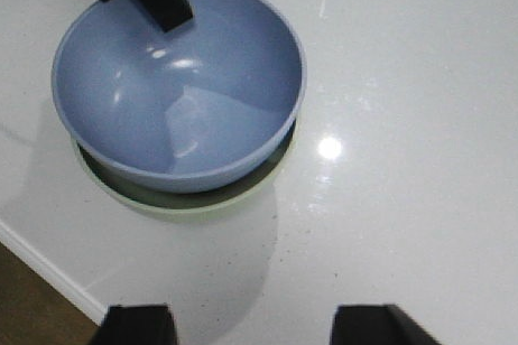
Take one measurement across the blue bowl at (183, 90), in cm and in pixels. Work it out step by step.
Physical size ≈ 13.6 cm
Edge pixels: (64, 124), (299, 50)
Size in pixels = sqrt((299 - 64)^2 + (124 - 50)^2) = 246 px
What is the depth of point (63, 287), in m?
0.340
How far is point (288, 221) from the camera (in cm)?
35.8
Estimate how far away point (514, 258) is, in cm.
34.5
